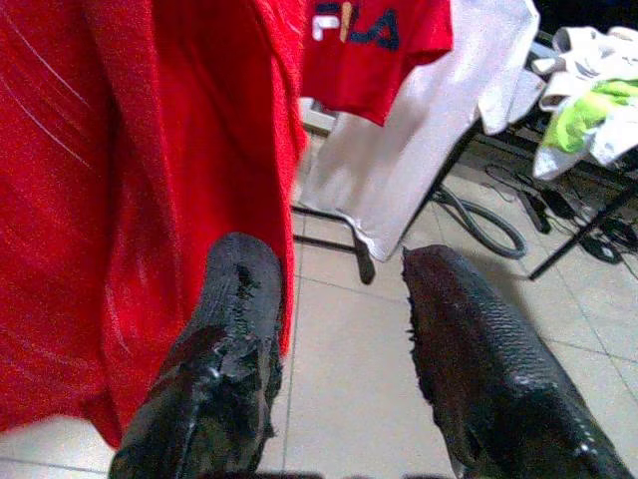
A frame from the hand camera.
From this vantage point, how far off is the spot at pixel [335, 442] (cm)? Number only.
80.7
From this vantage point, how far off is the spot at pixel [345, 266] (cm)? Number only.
115.8
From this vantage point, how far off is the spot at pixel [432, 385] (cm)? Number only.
8.1
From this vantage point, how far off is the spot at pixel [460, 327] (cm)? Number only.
7.0
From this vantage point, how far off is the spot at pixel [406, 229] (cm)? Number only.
116.4
